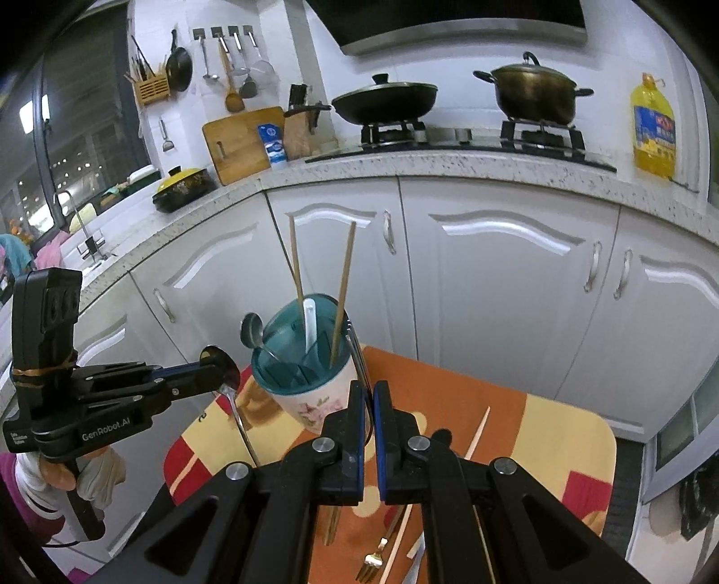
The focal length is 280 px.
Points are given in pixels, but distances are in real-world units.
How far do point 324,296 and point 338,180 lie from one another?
0.406 m

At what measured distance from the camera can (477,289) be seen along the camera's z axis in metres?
0.582

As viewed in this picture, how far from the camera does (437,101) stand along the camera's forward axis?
2.521ft

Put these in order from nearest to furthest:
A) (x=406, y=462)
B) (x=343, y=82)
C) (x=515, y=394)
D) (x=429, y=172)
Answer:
(x=406, y=462), (x=515, y=394), (x=429, y=172), (x=343, y=82)

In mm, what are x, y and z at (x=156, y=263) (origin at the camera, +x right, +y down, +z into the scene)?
(-511, -136, 542)

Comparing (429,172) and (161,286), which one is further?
(161,286)

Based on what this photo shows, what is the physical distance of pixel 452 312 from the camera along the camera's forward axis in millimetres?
665

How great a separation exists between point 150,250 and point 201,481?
1.724ft

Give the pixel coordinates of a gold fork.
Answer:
(372, 557)

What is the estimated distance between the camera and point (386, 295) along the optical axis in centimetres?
76.4

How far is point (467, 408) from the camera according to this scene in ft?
1.081

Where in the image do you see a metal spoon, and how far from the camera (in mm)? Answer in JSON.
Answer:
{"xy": [251, 333], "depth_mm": 294}

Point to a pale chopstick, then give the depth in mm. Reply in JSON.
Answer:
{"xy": [478, 432], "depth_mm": 298}

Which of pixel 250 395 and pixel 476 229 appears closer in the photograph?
pixel 250 395

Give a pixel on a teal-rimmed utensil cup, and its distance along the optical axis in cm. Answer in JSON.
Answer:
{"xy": [310, 404], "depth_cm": 27.6}

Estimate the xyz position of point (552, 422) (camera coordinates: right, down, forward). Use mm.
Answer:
(245, 133, 277)

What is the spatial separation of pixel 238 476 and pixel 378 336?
0.851 meters

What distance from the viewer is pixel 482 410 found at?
322mm

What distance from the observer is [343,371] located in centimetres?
27.9

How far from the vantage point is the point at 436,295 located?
2.172ft

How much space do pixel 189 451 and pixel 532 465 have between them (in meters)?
0.479
